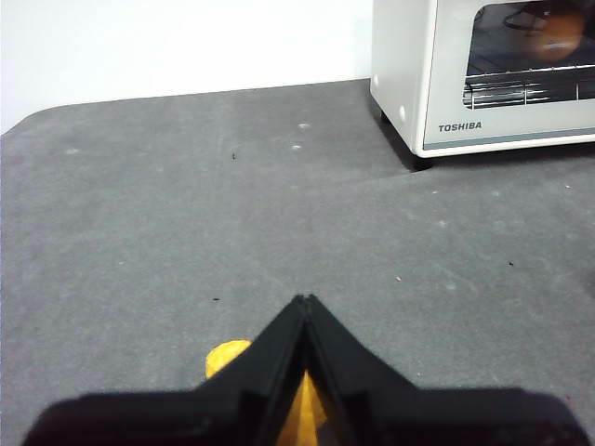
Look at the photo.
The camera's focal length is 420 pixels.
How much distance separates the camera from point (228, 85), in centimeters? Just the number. 72.5
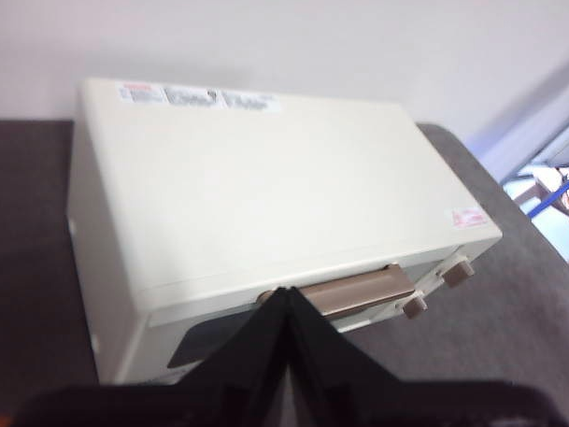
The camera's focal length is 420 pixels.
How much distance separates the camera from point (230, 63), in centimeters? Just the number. 60.4
